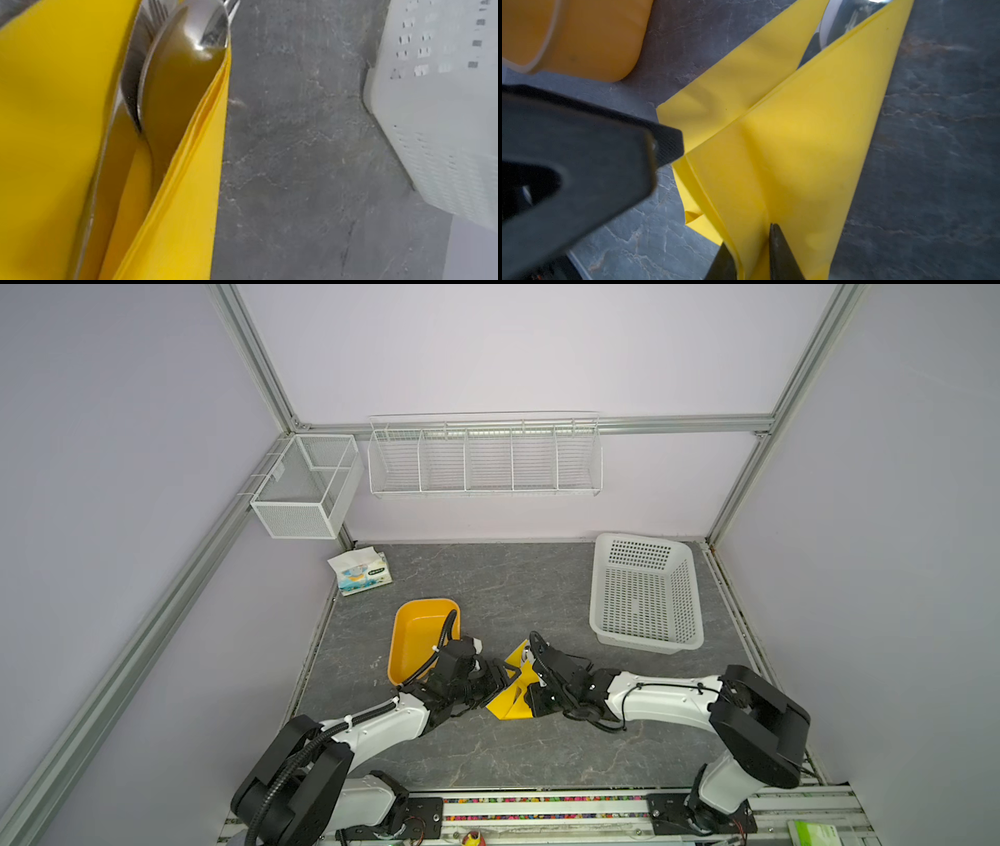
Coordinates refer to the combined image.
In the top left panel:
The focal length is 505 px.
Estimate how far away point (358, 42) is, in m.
0.30
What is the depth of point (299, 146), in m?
0.26
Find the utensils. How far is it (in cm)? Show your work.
Pixel: (183, 61)
Edge pixels: (147, 63), (204, 94)
Size in the image = sqrt((204 - 147)^2 + (94 - 63)^2) = 65 px
True size ≈ 2.0 cm
Distance from the camera = focal length * true size / size in the image = 505 * 2.0 / 65 = 15.5 cm
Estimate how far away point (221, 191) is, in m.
0.21
